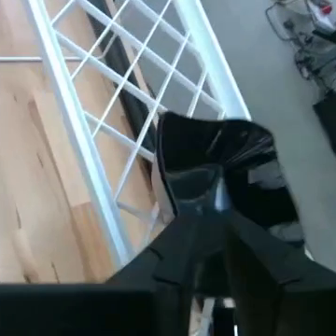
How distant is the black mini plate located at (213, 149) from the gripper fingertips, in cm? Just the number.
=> 5
